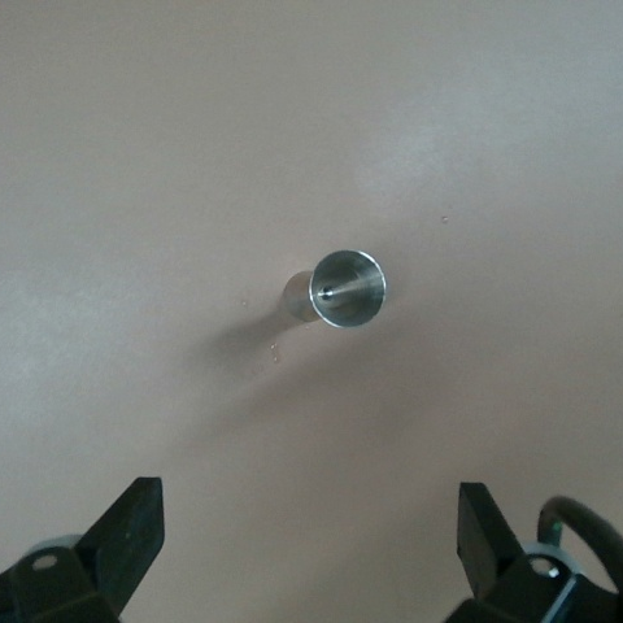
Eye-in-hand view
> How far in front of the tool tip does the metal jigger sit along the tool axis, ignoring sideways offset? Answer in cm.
15.9
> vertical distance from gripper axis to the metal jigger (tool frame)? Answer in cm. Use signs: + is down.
-6.4
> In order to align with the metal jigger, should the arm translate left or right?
right
